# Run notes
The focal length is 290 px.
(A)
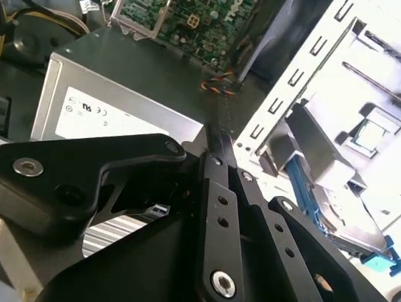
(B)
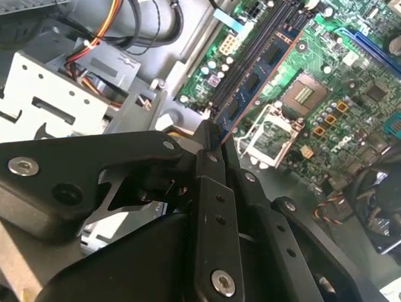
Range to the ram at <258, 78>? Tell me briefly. The camera is 13.7 centimetres from the ram at <258, 78>.
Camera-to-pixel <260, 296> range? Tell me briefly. The camera is 7.1 centimetres from pixel <260, 296>.
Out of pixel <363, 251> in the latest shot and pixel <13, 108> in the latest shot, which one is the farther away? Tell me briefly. Pixel <363, 251> in the latest shot is further.
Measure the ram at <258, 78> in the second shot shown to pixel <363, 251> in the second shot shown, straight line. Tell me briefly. ~25.7 centimetres
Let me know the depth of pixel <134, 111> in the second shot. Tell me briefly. Estimated at 27.4 centimetres.
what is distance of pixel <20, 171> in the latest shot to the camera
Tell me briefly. It's 6.8 centimetres away.
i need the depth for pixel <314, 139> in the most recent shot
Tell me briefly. The depth is 36.0 centimetres.
